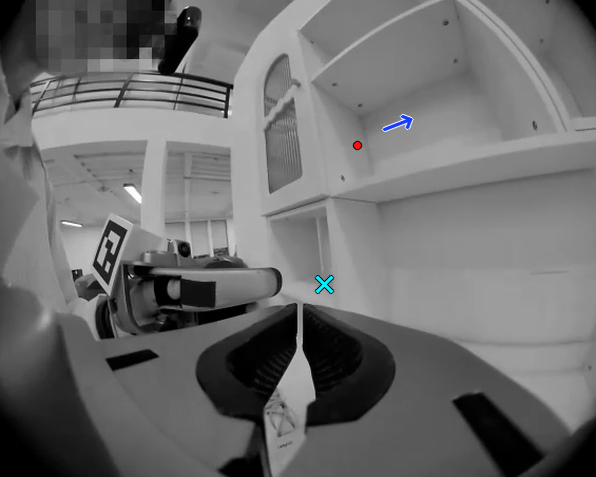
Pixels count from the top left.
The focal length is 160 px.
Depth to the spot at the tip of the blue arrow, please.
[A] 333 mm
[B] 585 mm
A

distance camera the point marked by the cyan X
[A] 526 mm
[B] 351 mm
A

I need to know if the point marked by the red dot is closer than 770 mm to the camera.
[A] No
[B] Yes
B

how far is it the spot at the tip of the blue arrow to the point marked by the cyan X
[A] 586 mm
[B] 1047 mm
A

